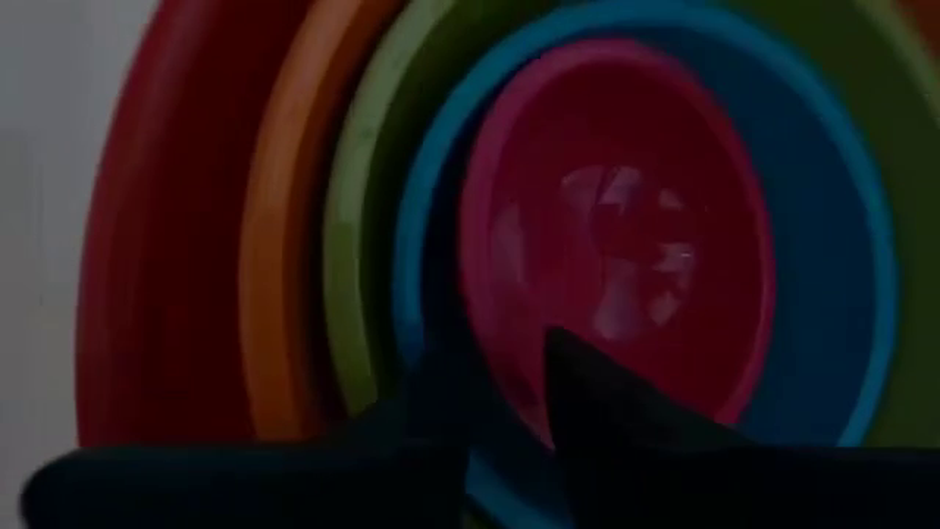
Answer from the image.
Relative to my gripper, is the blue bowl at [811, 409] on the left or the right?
With respect to the fingers, the blue bowl is located on the right.
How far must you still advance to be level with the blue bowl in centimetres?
In the gripper's forward direction, the gap from the tips to the blue bowl measures 3.0 centimeters.
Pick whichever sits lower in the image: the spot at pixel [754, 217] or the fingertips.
The fingertips are lower in the image.
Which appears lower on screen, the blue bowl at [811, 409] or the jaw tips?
In the camera image, the blue bowl at [811, 409] appears lower than the jaw tips.
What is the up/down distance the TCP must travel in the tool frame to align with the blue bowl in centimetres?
Seen from the wrist camera, the blue bowl sits off the gripper axis vertically, at 3.8 centimeters down.
